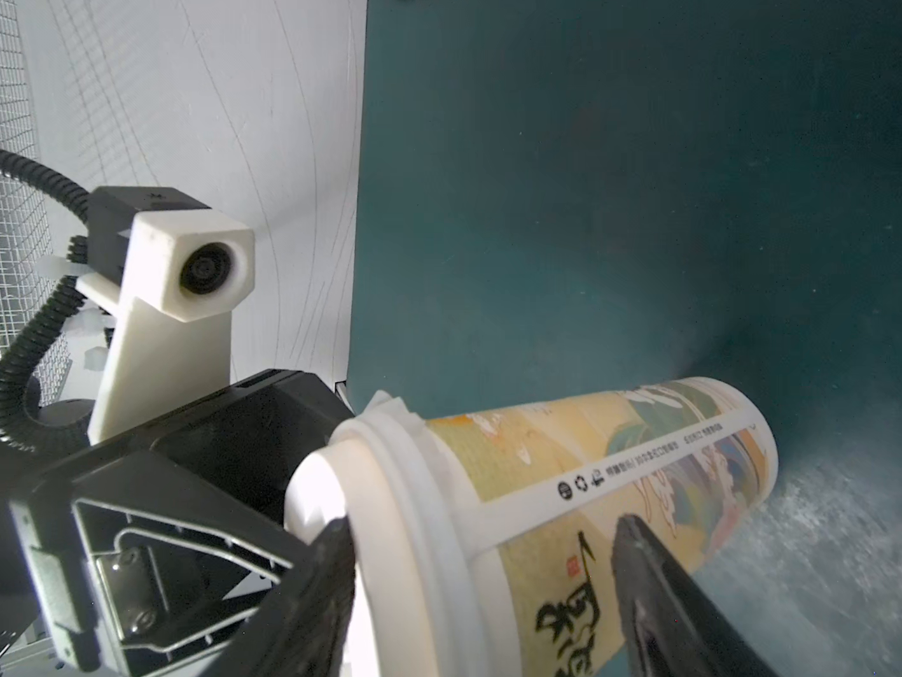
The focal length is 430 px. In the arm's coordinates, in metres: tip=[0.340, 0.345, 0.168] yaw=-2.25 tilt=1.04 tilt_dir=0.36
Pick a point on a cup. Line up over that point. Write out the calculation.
Cup: at (483, 502)
Going straight down, the gripper lands at: (499, 539)
Error right in the picture ≈ -0.004 m
Error up in the picture ≈ 0.006 m
Picture right, in the arm's axes = (cos(yaw), sin(yaw)) = (cos(-2.25), sin(-2.25)) = (-0.628, -0.778)
Picture up, in the arm's axes = (-sin(yaw), cos(yaw)) = (0.778, -0.628)
Move = error right × picture right + error up × picture up = -0.004 × (-0.628, -0.778) + 0.006 × (0.778, -0.628) = (0.007, -0.001) m
Target = tip + move = (0.340, 0.345) + (0.007, -0.001) = (0.347, 0.344) m
Distance to move = √(0.007² + (-0.001)²) = 0.007 m
Lined up before moving (within 0.02 m)? 0.007 < 0.02, so yes
